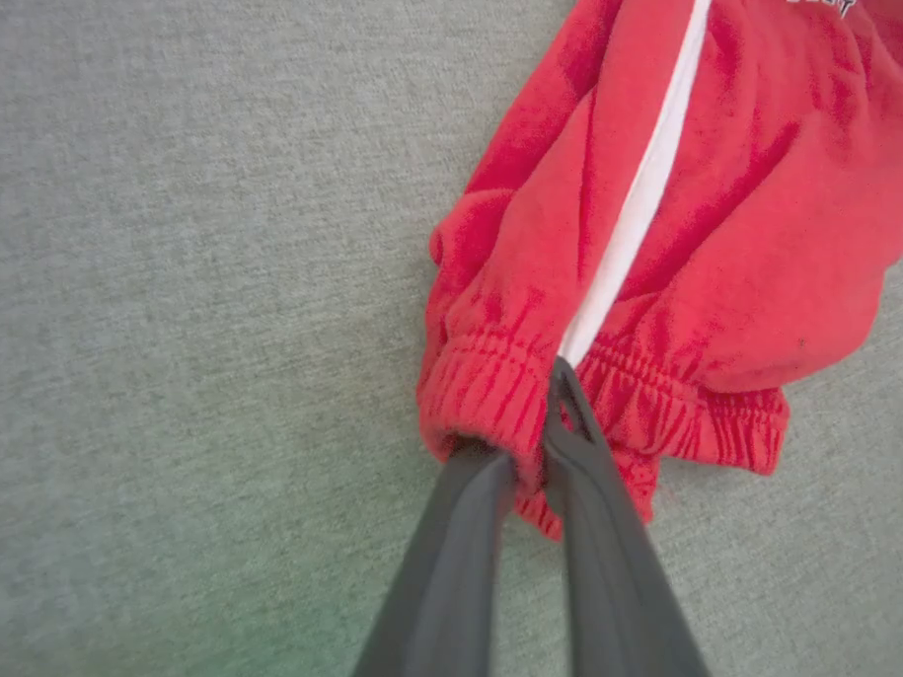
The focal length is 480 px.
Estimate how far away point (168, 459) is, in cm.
9.9
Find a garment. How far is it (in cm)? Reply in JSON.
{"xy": [823, 126], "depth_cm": 16.3}
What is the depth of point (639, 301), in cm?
12.1
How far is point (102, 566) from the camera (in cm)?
9.2
